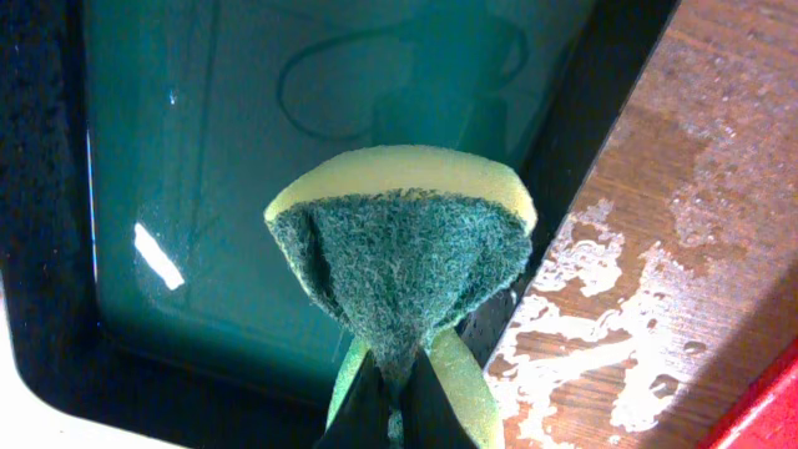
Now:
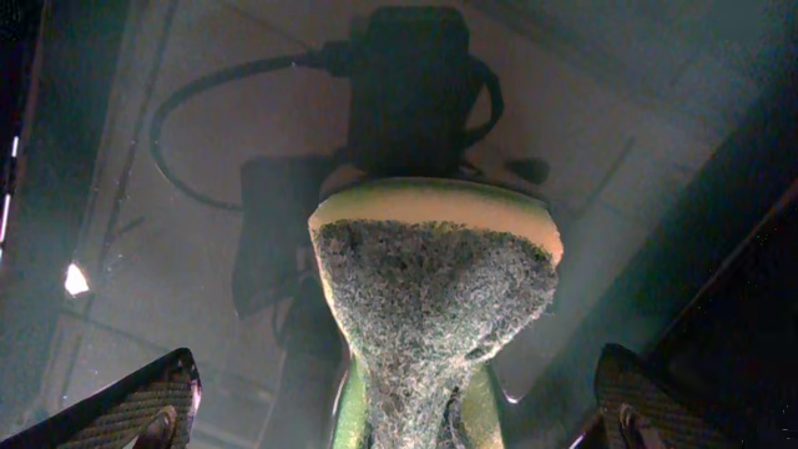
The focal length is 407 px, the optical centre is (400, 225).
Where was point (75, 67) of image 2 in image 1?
[96, 24]
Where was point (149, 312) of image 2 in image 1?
[170, 188]
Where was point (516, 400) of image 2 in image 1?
hidden
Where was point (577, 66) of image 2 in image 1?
out of view
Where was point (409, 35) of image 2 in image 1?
out of view
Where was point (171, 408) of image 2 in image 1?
on the gripper
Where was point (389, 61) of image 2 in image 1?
out of view
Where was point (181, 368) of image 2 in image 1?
on the gripper
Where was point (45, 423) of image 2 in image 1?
on the gripper
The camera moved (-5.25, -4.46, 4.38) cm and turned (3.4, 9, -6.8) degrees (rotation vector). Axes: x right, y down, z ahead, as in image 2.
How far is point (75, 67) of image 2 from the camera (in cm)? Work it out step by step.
In image 1: (96, 24)
Lens distortion: small
Without the rotation = (96, 24) rotated by (-3.4, -9, 6.8) degrees = (24, -14)
Parallax in y = -14 - 67 = -81 px
Pixels from centre = -14 - 225 = -239 px
Depth = (focal length · move down - pixels from centre · move ahead) / parallax = (407 · (-4.46) - (-239) · 4.38) / (-81) = (-1815.22 - (-1046.82)) / (-81) = -768.4 / (-81) = 9.5 cm
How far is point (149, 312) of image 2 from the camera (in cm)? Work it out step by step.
In image 1: (170, 188)
Lens distortion: small
Without the rotation = (170, 188) rotated by (-3.4, -9, 6.8) degrees = (84, 176)
Parallax in y = 176 - 312 = -136 px
Pixels from centre = 176 - 225 = -49 px
Depth = (focal length · move down - pixels from centre · move ahead) / parallax = (407 · (-4.46) - (-49) · 4.38) / (-136) = (-1815.22 - (-214.62)) / (-136) = -1600.6 / (-136) = 11.8 cm
